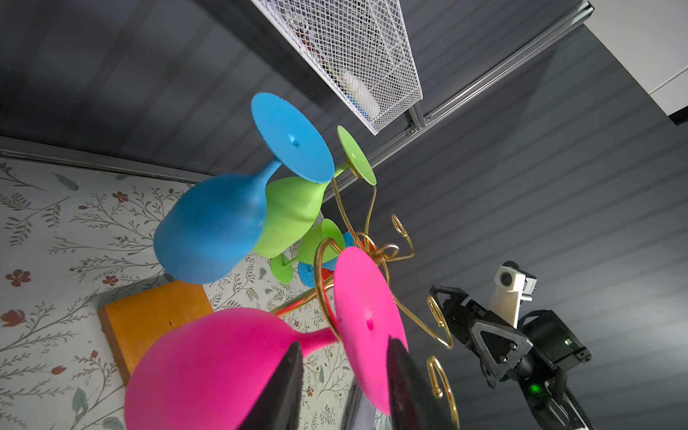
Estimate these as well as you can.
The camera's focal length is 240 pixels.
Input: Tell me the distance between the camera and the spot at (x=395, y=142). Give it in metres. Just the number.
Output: 0.850
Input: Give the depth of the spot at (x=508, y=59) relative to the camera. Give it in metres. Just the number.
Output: 0.712
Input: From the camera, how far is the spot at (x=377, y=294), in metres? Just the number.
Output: 0.143
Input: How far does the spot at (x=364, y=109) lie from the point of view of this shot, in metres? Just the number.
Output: 0.415
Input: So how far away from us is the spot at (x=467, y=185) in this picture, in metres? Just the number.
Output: 0.771
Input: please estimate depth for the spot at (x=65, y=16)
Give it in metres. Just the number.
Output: 0.246
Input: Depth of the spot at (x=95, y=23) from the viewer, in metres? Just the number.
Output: 0.260
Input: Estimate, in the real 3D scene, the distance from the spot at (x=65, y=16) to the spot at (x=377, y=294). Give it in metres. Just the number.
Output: 0.397
